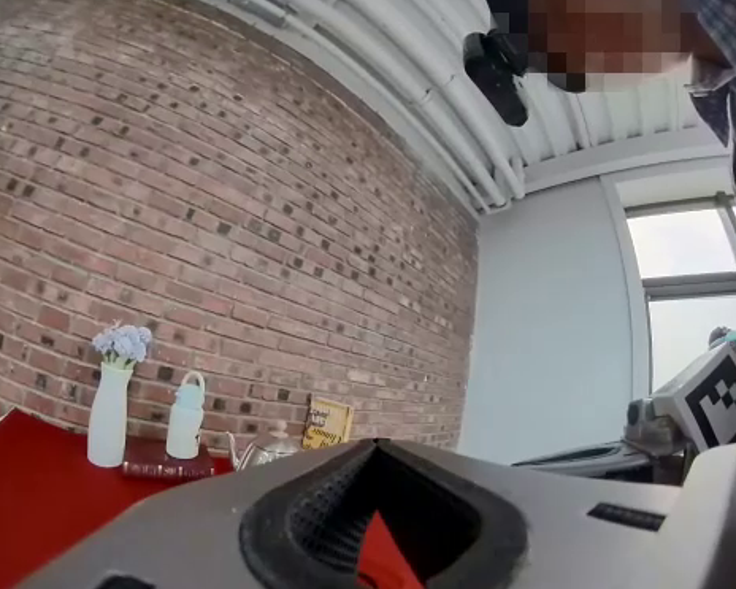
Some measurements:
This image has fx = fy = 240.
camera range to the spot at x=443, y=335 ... 1.40 m
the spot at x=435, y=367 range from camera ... 1.31 m
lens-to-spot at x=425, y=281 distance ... 1.33 m
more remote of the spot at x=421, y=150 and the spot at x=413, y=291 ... The spot at x=421, y=150
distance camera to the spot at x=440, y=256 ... 1.47 m
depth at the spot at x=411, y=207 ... 1.34 m
